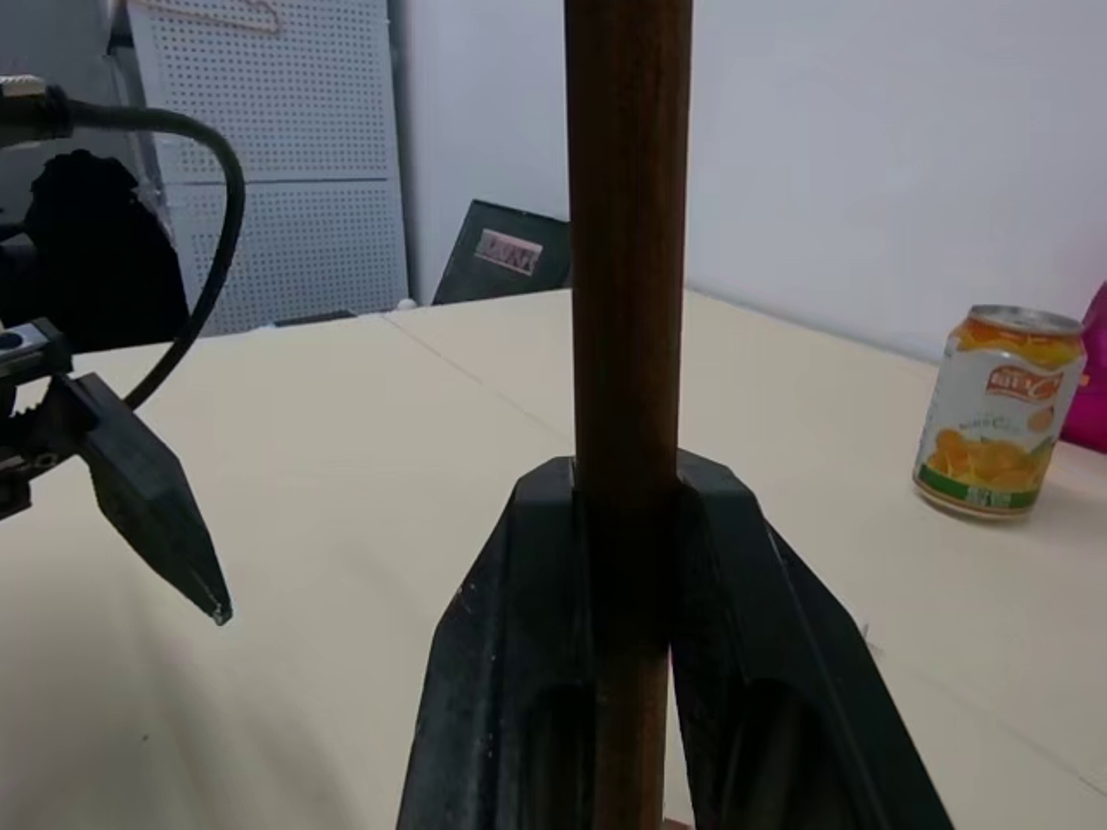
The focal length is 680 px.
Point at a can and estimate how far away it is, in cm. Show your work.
Pixel: (998, 410)
Edge pixels: (969, 516), (1028, 308)
Span in pixels = sqrt((1028 - 969)^2 + (516 - 308)^2) = 216 px
Real span: about 11.7 cm
Distance from the camera = focal length * real span / span in pixels = 680 * 11.7 / 216 = 36.8 cm
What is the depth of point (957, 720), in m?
0.251
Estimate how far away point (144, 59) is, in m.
1.118
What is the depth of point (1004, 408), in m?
0.349
